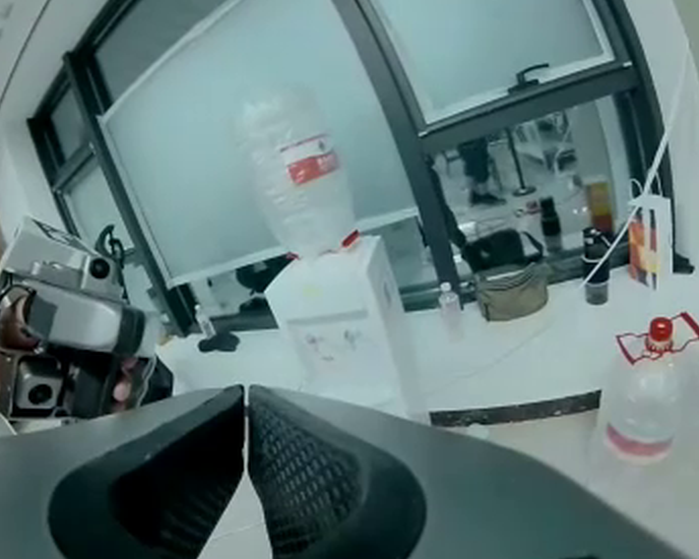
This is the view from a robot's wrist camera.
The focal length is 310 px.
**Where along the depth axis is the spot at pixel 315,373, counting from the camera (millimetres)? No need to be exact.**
943 millimeters

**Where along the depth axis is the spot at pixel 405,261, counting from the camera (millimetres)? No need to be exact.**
1436 millimeters

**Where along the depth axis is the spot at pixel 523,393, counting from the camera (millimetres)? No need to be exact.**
1118 millimeters

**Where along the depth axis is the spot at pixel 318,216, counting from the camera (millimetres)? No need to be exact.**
792 millimeters

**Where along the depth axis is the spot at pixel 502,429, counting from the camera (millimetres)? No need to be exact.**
1162 millimeters

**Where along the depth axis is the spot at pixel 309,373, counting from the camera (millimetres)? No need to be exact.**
949 millimeters

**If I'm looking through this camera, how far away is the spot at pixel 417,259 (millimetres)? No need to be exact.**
1418 millimeters

